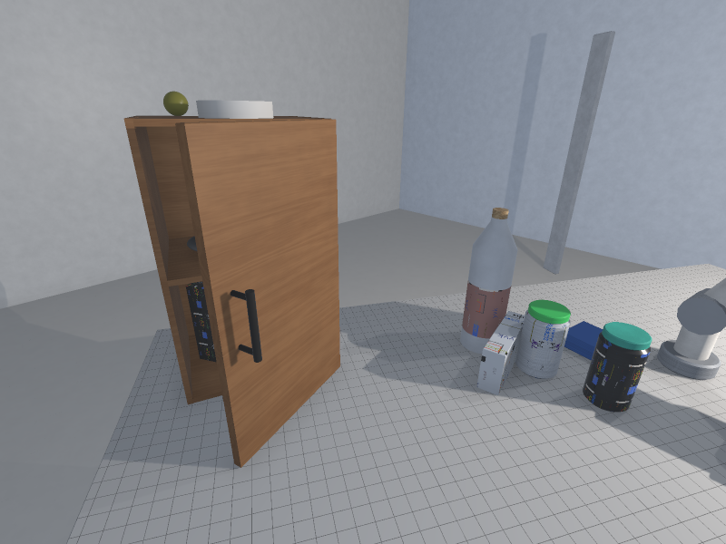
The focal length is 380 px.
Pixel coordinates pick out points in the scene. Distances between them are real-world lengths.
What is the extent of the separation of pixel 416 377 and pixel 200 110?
601 millimetres

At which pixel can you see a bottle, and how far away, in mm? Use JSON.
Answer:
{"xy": [488, 282], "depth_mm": 760}

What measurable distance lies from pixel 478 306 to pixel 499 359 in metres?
0.141

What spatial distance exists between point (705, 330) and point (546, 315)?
31.4 centimetres

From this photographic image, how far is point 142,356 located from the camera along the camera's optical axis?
1.802 m

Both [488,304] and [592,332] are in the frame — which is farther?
[592,332]

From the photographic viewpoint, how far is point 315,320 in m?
0.653

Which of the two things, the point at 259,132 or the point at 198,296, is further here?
the point at 198,296

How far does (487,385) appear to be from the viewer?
0.709 m

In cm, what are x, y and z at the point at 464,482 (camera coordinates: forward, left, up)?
(53.8, -14.5, -30.2)

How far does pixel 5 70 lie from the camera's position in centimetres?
195.5

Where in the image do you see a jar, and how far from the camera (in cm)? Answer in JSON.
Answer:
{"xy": [543, 338], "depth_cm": 71.1}

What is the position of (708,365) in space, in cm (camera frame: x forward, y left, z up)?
(73.8, -67.6, -18.4)

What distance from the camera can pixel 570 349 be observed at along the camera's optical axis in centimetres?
84.1

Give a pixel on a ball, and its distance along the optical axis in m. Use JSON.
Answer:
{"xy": [175, 103], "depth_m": 0.641}

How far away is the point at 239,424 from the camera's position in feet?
1.738

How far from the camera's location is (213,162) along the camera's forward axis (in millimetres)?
406

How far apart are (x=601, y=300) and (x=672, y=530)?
27.38 inches

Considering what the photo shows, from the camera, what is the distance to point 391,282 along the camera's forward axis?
261.1cm

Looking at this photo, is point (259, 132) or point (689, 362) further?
point (689, 362)
